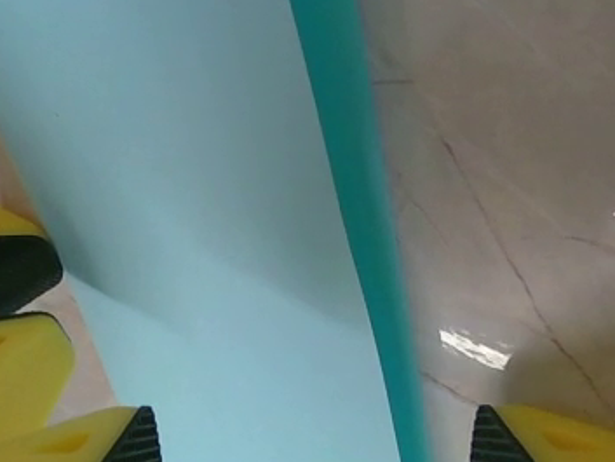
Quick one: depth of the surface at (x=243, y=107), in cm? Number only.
9.1
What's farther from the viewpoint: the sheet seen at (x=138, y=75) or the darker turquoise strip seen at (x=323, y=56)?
sheet
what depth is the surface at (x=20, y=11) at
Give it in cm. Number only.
11.4
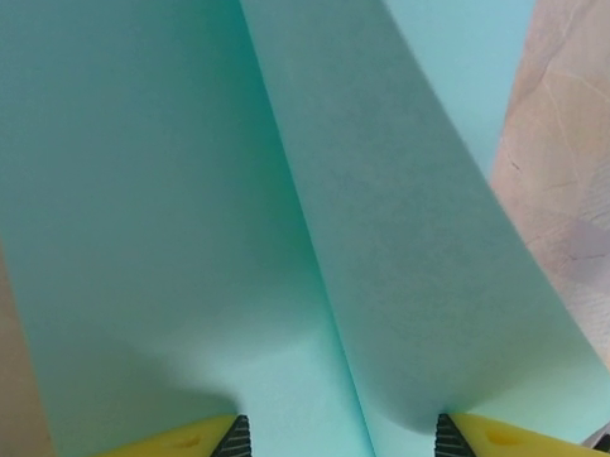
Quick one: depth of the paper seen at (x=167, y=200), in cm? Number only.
6.6
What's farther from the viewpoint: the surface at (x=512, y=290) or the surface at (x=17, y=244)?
surface at (x=512, y=290)
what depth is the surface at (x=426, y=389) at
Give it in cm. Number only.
9.0
